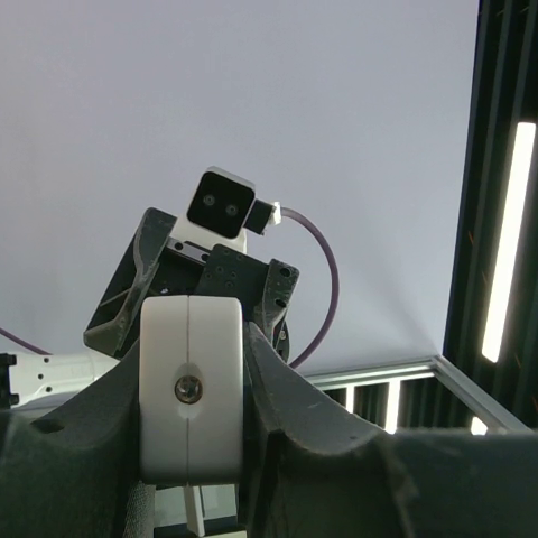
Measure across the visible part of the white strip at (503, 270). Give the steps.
True span ≈ 117.9 cm
Edge pixels: (489, 358), (527, 122)
Apparent span = sqrt((527 - 489)^2 + (358 - 122)^2) = 239 px
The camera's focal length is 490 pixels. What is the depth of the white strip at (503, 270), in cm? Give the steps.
Depth = focal length * true span / apparent span = 490 * 117.9 / 239 = 241.7 cm
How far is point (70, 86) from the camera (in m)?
0.775
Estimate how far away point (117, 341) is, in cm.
25.8
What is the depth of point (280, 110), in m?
0.826
